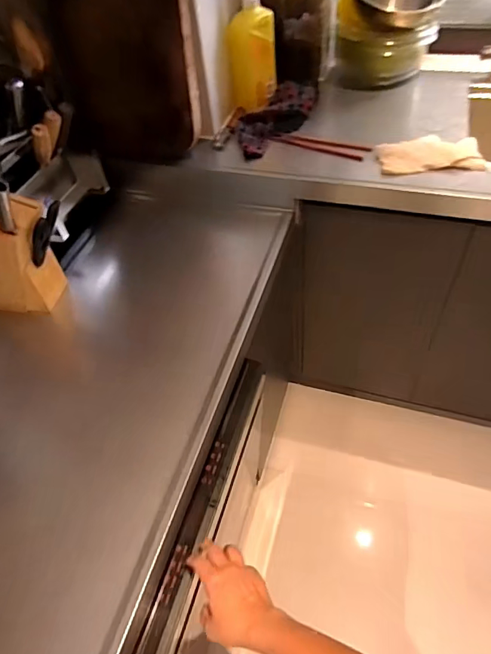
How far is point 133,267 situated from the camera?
3.544 ft

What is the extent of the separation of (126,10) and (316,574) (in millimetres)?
1569

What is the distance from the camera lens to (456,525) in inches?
58.39

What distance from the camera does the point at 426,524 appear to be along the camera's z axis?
1.498 metres

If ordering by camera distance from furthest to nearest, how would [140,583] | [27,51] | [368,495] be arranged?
[368,495], [27,51], [140,583]

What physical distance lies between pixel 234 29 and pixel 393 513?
1485 mm

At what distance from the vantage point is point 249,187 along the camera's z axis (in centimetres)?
116.5

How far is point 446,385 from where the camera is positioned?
1671 millimetres

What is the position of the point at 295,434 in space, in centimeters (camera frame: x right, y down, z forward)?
(18.0, 38.8, 162.8)

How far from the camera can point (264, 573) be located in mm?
1362

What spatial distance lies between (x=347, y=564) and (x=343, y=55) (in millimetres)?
1538

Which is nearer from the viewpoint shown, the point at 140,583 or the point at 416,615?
the point at 140,583

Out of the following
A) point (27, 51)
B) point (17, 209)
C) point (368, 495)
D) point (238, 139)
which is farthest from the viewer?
point (368, 495)

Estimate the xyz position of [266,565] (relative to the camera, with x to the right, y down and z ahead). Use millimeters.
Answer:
(62, 722, 1371)

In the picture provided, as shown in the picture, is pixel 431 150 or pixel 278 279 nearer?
pixel 431 150

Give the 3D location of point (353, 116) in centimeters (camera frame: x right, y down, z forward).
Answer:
(33.8, -65.9, 139.2)

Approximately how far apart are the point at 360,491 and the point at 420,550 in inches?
10.16

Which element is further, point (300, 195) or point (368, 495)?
point (368, 495)

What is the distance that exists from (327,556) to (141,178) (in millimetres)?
1250

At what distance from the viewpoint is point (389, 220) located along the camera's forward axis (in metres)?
1.295

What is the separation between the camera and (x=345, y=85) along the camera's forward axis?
4.477 feet

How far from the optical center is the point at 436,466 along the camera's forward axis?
1680mm

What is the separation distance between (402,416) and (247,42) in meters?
1.332
